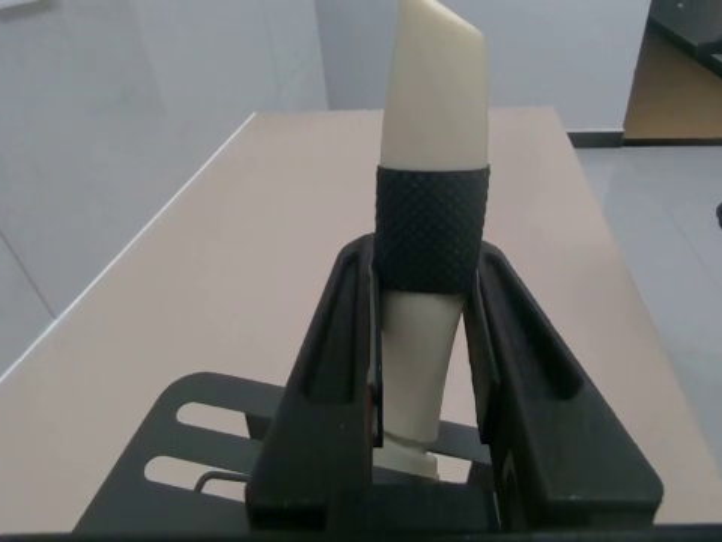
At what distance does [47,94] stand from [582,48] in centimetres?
230.2

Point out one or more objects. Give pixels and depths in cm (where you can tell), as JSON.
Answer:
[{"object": "slotted plate", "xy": [197, 437]}, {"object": "handle", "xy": [433, 76], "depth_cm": 9.2}]

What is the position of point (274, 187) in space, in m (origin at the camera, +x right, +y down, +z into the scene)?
(-0.136, -0.131, 0.783)

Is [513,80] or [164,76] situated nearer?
[164,76]

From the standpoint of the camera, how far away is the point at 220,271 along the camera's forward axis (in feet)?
1.966

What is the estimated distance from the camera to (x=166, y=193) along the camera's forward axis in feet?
2.442

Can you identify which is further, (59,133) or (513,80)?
(513,80)

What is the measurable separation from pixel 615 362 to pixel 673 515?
14.5cm

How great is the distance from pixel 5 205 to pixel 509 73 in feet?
7.345

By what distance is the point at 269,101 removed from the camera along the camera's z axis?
1.142m

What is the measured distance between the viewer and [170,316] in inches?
21.05

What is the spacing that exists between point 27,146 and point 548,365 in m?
0.574

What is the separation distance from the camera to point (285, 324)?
50.8 centimetres

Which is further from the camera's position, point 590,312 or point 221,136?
point 221,136

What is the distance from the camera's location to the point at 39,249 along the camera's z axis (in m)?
0.521

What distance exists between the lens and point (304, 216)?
699mm

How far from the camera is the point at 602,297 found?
50.4 cm

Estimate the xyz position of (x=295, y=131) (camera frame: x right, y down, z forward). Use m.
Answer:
(-0.127, -0.270, 0.968)
